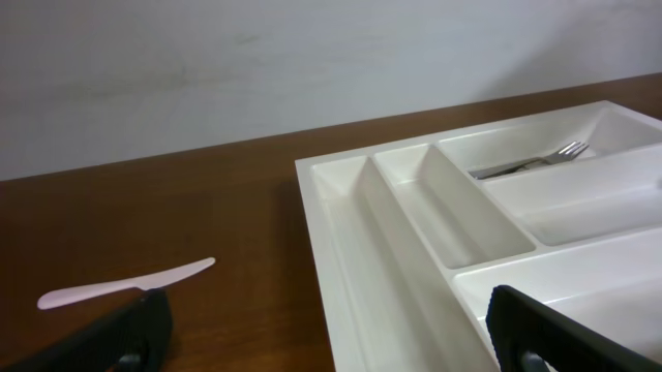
For the white knife located at x=65, y=296 to get to the tray located at x=389, y=203, it must be dragged across the image to the right.
Toward the tray located at x=389, y=203, the white knife located at x=65, y=296 must move in the image in this vertical direction: up.
